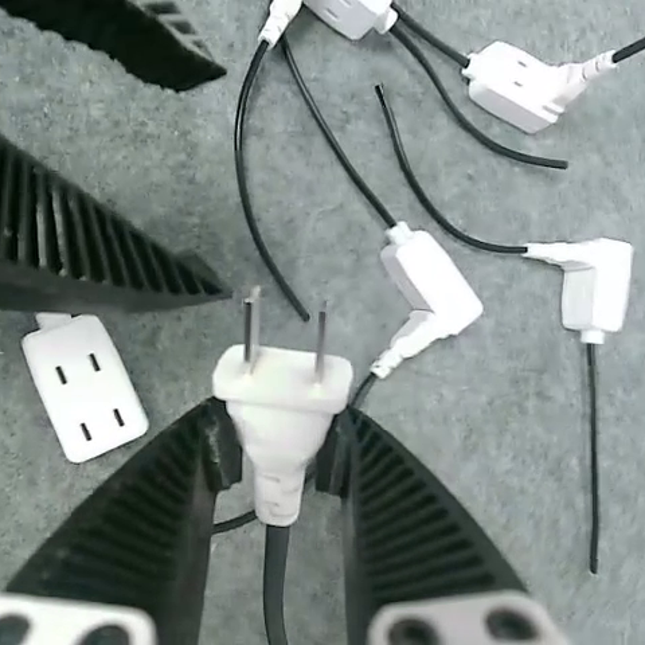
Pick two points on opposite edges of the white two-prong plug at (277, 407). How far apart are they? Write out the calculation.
Physical size ≈ 2.7 cm
Endpoints: (213, 380), (329, 430)
Apparent size = √((329 - 213)² + (430 - 380)²) = 126 px
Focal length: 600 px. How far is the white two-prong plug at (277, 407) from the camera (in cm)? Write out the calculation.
Depth = focal length × physical size / apparent size = 600 × 2.7 / 126 = 12.9 cm
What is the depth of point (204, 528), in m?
0.108
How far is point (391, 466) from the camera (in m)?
0.112
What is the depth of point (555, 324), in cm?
33.8
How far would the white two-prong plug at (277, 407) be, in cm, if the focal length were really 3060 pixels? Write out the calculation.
Depth = focal length × physical size / apparent size = 3060 × 2.7 / 126 = 65.6 cm
